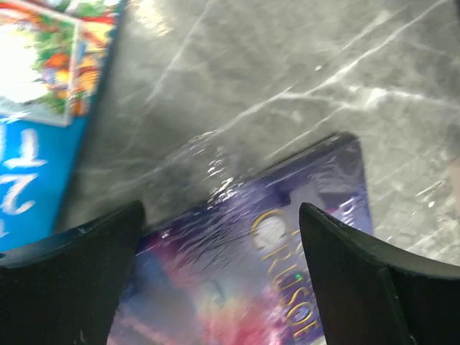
1. For the blue cartoon book at 35,144 to be deleted by the crop, which half of the frame should be trimmed off, left or right?
left
2. If the dark starry book at 252,287 were pulled directly toward the blue cartoon book at 35,144, would it move to the right or left in the image?
left
